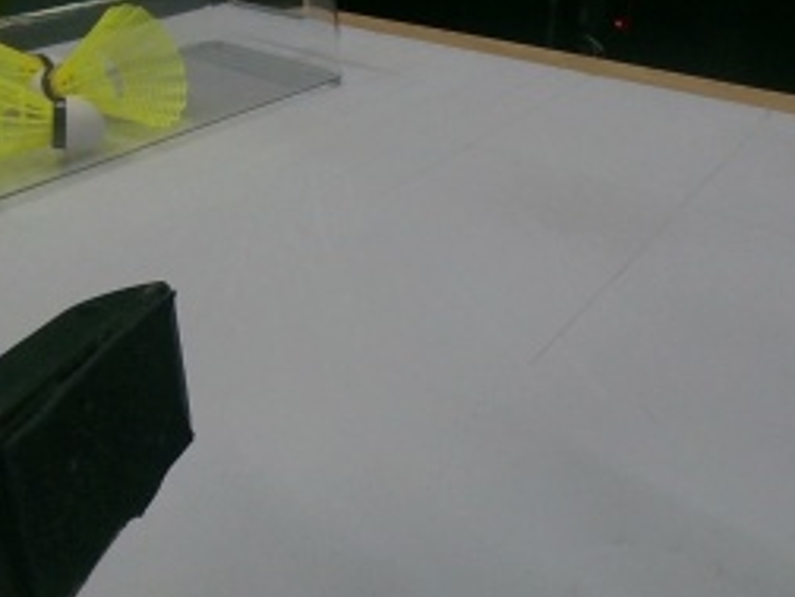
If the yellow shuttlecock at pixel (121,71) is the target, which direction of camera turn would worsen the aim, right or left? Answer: right
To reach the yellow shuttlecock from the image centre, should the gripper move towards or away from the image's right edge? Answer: away from
